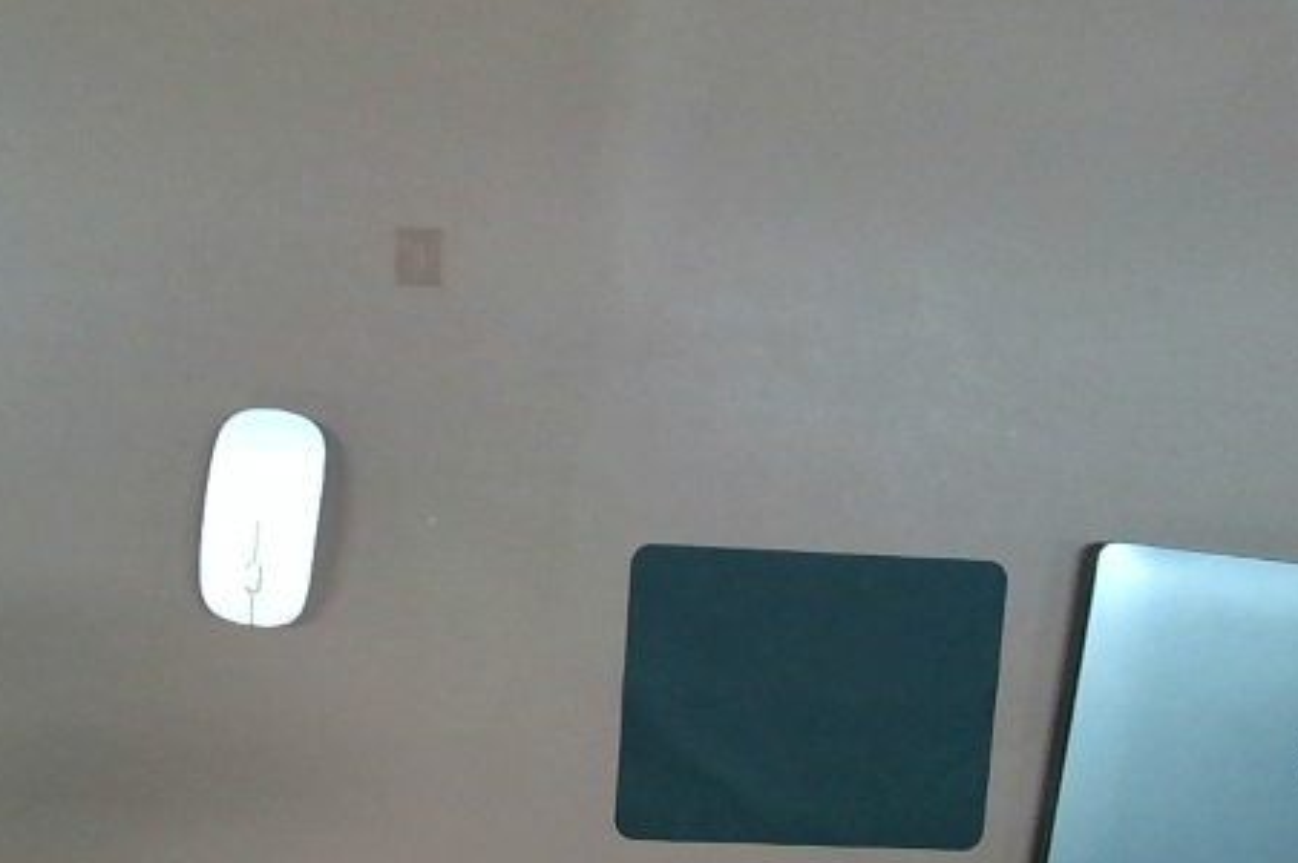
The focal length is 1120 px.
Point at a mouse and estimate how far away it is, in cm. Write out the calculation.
Position in the image: (263, 522)
Endpoints: (246, 627), (275, 410)
Apparent size = sqrt((275 - 246)^2 + (627 - 410)^2) = 219 px
Physical size ≈ 11.4 cm
Distance = focal length * physical size / apparent size = 1120 * 11.4 / 219 = 58.3 cm
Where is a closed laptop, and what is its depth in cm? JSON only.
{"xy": [1239, 743], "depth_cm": 62.0}
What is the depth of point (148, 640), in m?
0.594
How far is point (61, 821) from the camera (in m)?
0.602
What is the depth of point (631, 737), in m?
0.612
